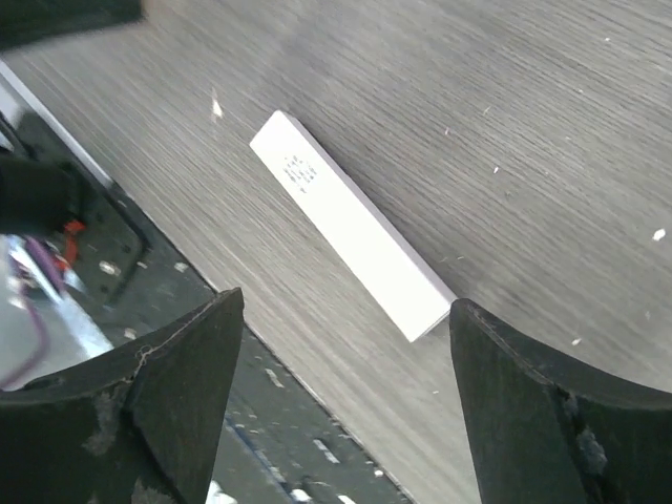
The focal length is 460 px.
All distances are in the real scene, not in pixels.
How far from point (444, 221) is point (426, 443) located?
0.12 metres

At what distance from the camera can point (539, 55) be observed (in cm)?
22.6

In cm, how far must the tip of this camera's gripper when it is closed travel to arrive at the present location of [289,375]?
16.1

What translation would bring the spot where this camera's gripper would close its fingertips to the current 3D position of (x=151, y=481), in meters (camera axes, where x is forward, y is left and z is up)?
(-0.064, 0.037, -0.026)

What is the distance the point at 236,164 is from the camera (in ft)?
1.03

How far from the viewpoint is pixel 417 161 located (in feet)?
0.84

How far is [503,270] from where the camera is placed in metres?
0.23

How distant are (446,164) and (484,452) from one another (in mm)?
171

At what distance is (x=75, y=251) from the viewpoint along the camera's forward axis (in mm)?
381

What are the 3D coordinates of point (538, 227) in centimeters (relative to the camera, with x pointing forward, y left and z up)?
(22.6, -10.3, 1.3)

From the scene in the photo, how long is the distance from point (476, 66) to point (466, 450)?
20.7 centimetres

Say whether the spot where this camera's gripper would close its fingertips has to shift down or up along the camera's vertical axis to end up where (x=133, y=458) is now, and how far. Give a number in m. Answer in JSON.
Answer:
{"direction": "down", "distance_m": 0.018}

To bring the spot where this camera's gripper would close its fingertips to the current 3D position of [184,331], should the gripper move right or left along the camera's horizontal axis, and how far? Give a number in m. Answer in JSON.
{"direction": "left", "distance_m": 0.038}

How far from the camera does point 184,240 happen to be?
33.7 cm

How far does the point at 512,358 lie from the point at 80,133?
412 mm

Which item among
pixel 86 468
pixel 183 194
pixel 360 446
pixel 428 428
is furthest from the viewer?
pixel 183 194

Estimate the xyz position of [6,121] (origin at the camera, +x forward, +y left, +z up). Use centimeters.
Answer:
(44.1, 31.3, 12.4)

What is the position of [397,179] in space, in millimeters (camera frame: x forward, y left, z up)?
(261, -36, 42)

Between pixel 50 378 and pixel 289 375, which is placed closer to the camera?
pixel 50 378

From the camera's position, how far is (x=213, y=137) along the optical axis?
0.32 meters

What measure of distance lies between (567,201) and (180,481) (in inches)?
8.09

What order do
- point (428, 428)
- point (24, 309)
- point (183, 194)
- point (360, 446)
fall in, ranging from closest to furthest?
1. point (428, 428)
2. point (360, 446)
3. point (183, 194)
4. point (24, 309)

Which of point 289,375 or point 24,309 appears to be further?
point 24,309

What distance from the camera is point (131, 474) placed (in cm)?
7.8

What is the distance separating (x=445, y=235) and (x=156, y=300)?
22.5 cm

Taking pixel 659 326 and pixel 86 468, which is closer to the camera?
pixel 86 468

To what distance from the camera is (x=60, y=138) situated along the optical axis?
0.40 m
